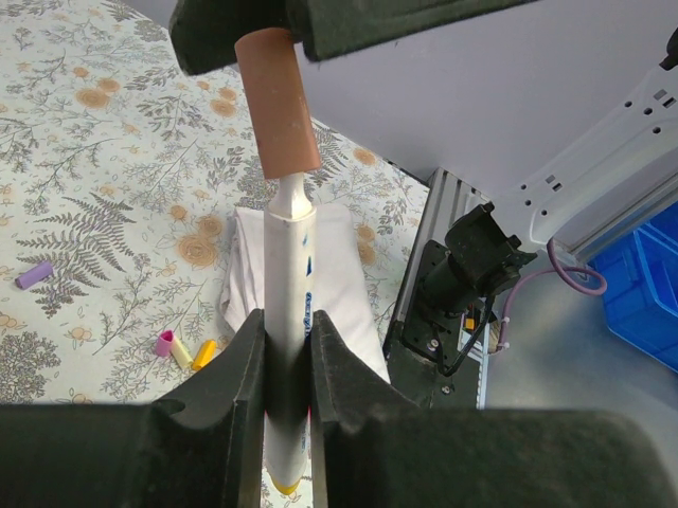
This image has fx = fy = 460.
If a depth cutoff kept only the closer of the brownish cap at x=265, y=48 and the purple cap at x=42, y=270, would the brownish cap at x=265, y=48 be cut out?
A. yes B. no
B.
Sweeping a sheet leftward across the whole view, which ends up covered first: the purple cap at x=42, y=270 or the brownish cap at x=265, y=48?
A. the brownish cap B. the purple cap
A.
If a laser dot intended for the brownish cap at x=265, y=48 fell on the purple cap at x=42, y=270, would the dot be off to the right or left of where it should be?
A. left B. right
A.
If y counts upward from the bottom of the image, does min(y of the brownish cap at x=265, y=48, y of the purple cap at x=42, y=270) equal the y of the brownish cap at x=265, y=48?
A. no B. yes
A.
